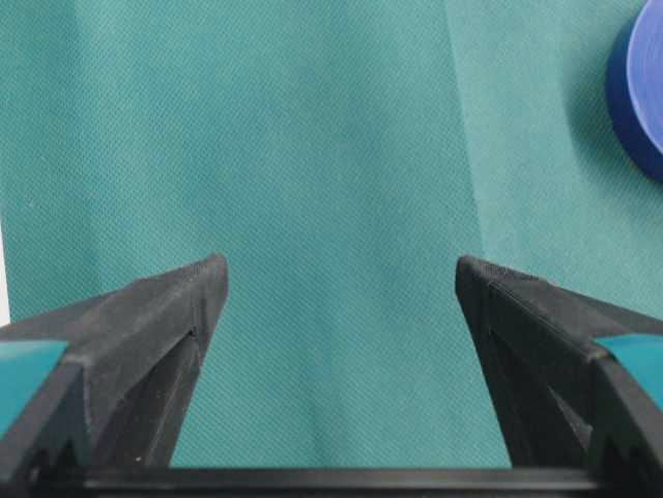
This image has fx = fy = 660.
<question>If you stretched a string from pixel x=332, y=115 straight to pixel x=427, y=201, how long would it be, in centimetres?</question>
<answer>4.2</answer>
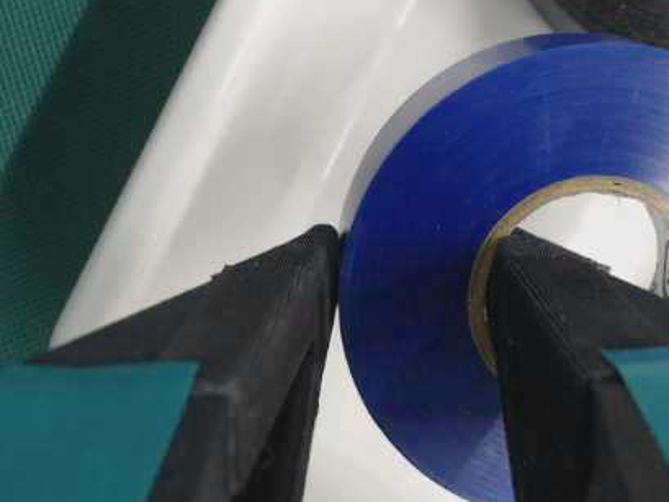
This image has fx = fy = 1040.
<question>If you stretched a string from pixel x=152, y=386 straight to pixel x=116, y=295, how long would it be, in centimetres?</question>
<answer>9.2</answer>
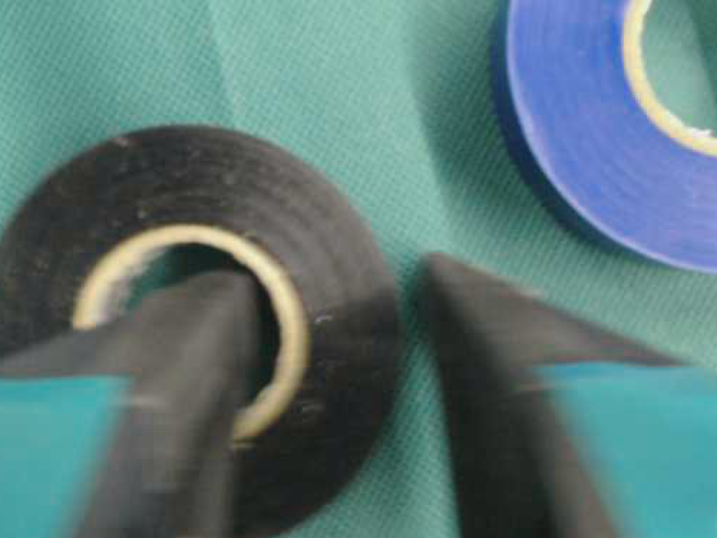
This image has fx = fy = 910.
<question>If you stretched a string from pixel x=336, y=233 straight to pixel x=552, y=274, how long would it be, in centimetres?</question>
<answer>4.4</answer>
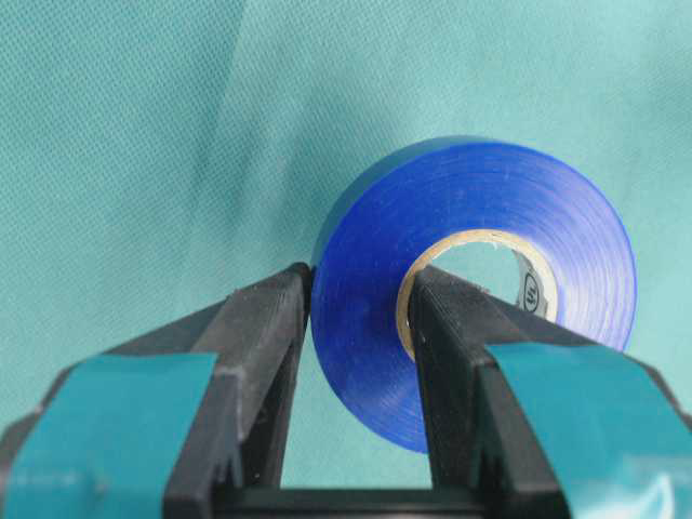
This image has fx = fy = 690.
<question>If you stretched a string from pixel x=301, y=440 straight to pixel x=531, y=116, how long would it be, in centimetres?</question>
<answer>13.3</answer>
